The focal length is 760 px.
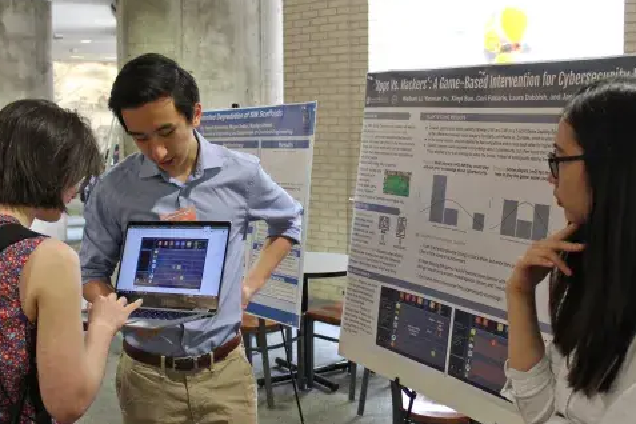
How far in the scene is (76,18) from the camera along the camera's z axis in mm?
15903

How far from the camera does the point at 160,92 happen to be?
1874 mm

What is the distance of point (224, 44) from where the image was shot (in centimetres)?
798

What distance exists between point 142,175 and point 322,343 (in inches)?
161

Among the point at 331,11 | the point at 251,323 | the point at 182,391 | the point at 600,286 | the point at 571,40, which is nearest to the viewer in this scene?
the point at 600,286

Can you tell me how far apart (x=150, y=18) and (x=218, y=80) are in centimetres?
94

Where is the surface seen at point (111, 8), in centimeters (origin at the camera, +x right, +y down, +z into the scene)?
(-391, -385, 1438)

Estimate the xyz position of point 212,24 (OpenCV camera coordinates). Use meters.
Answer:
(-1.10, -1.95, 7.94)

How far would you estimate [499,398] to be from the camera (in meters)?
2.01

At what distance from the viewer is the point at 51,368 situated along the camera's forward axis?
4.20ft

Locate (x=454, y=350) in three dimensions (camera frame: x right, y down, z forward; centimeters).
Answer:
(39, 39, 217)

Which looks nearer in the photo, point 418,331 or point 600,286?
point 600,286

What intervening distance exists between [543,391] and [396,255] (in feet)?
3.35

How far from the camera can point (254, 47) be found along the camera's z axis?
8.09 meters

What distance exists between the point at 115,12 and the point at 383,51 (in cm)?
862

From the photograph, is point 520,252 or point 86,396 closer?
point 86,396

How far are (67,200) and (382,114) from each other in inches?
51.2

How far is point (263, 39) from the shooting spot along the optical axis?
8.12 m

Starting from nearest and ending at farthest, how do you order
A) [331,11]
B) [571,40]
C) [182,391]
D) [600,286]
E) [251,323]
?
[600,286] < [182,391] < [251,323] < [331,11] < [571,40]

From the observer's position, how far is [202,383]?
1959 millimetres

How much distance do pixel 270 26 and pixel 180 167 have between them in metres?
6.42

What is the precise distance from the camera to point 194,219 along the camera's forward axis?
2013 millimetres
